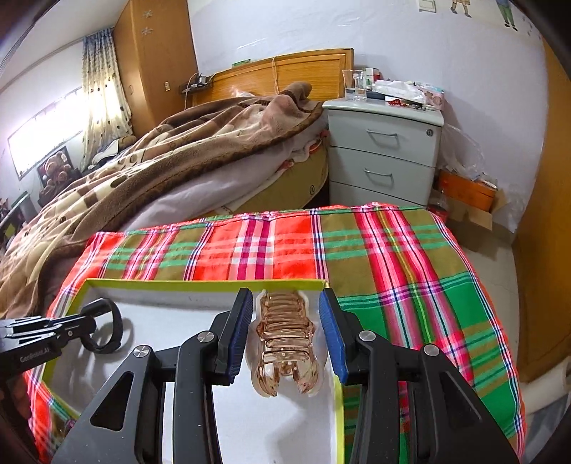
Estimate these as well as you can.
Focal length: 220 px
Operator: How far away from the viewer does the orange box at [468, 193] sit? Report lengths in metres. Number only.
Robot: 0.656
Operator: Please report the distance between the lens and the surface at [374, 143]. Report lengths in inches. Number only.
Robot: 24.3
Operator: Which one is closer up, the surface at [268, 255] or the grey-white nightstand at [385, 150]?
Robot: surface at [268, 255]
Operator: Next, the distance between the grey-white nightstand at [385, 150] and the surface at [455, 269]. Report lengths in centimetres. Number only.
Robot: 56.0
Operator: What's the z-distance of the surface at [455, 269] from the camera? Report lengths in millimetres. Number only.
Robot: 170
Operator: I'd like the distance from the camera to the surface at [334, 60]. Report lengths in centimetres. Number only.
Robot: 78.9
